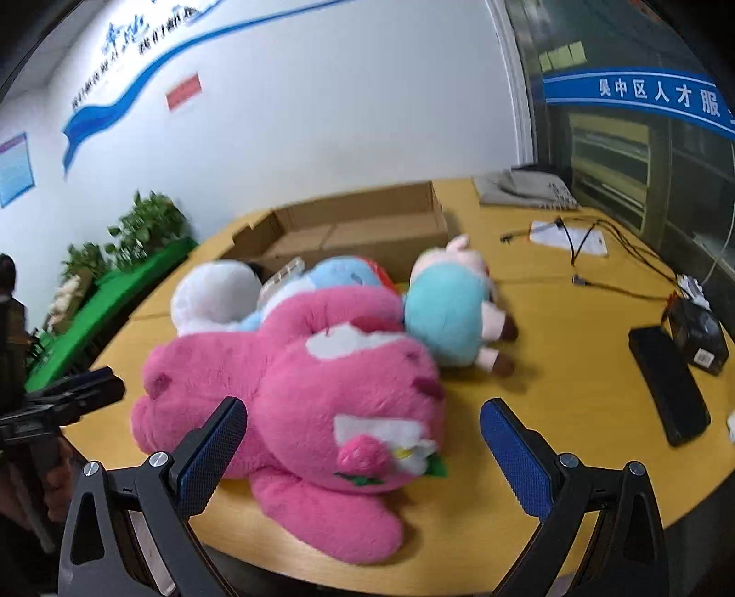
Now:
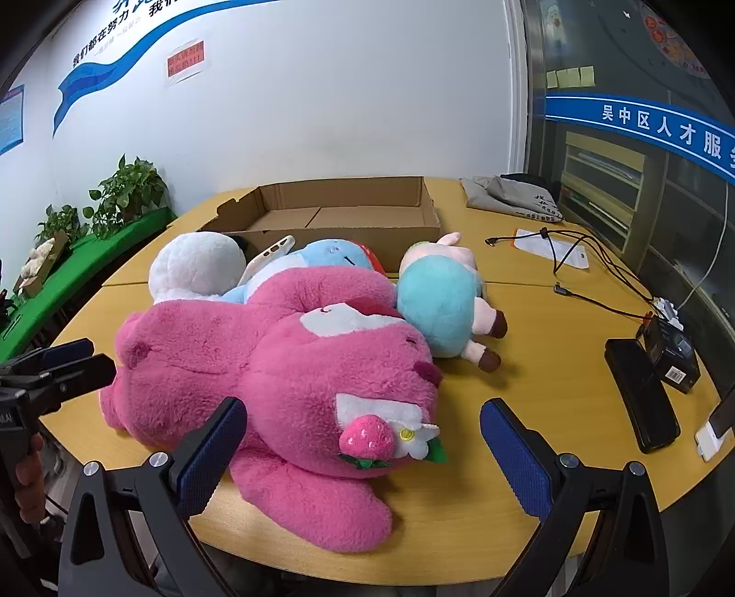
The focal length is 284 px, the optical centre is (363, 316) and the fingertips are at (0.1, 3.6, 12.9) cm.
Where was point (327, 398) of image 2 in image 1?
[326, 419]
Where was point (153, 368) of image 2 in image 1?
[173, 398]
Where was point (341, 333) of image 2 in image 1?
[340, 356]
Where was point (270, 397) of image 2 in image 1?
[276, 420]
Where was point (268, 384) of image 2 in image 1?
[274, 408]
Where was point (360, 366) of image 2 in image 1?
[358, 386]
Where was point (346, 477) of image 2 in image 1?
[357, 492]
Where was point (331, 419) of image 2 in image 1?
[331, 439]
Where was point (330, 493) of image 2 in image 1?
[342, 507]
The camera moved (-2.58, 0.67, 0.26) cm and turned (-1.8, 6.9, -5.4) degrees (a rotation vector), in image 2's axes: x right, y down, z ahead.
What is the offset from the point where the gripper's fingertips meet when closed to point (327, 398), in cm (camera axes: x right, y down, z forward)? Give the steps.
In image 1: (326, 419)
Lens distortion: small
Corrected for the turn = (326, 419) rotated by (1.8, -6.9, 5.4) degrees = (282, 406)
Shift in x = 282 - 327 = -45 px
Pixels from centre = 282 - 363 = -81 px
Depth = (focal length * move right - pixels from centre * move ahead) / shift = (284 * (-2.58) - (-81) * 0.26) / (-45) = (-732.72 - (-21.06)) / (-45) = -711.66 / (-45) = 15.8 cm
Right of the camera ~ -2.1 cm
Down from the camera ~ 4.7 cm
Offset = (right, down, depth) - fingertips = (-2.1, 4.7, 15.8) - (0.1, 3.6, 12.9) = (-2.2, 1.1, 2.9) cm
Would closing now pinch that exact spot? no
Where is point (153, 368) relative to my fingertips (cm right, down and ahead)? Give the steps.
In image 1: (173, 398)
Lens distortion: large, but it mostly cancels out here
Corrected for the turn = (173, 398) rotated by (1.8, -6.9, 5.4) degrees = (113, 374)
Shift in x = 113 - 153 = -40 px
Pixels from centre = 113 - 363 = -250 px
Depth = (focal length * move right - pixels from centre * move ahead) / shift = (284 * (-2.58) - (-250) * 0.26) / (-40) = (-732.72 - (-65)) / (-40) = -667.72 / (-40) = 16.7 cm
Right of the camera ~ -15.8 cm
Down from the camera ~ 3.9 cm
Offset = (right, down, depth) - fingertips = (-15.8, 3.9, 16.7) - (0.1, 3.6, 12.9) = (-15.9, 0.3, 3.8) cm
Would closing now pinch that exact spot? no
